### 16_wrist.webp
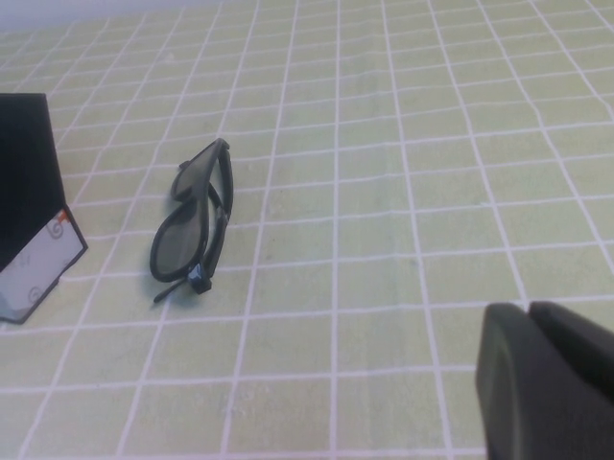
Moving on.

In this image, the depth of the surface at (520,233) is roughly 34.2 centimeters.
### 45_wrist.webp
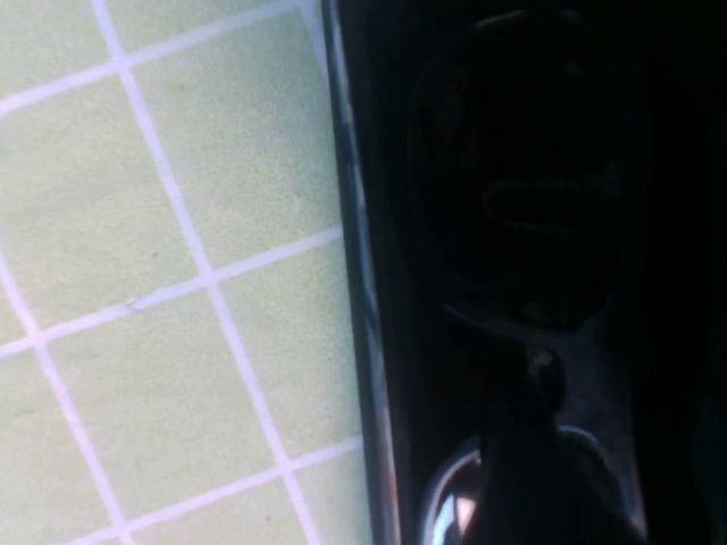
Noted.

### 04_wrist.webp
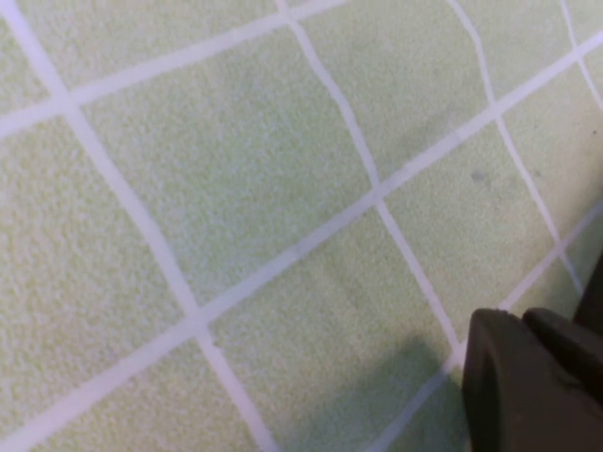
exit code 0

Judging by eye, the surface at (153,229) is 9.1 centimeters from the camera.
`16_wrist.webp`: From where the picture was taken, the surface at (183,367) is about 30.3 centimeters away.
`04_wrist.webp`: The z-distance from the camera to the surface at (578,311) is 14.9 centimeters.
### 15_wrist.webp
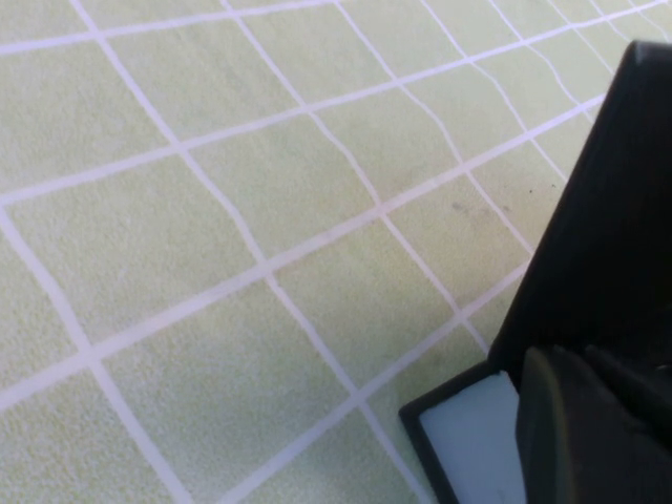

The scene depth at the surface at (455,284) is 19.1 centimeters.
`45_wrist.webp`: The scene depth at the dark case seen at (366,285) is 15.0 centimeters.
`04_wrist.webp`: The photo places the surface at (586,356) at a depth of 9.1 centimeters.
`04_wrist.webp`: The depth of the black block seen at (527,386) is 8.3 centimeters.
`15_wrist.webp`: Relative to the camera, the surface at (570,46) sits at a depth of 30.8 centimeters.
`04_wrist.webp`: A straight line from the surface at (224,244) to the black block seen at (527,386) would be 5.2 centimeters long.
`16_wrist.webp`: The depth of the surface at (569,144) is 40.1 centimeters.
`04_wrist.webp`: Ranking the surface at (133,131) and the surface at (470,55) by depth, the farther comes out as the surface at (470,55).
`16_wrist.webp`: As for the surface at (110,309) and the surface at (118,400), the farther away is the surface at (110,309).
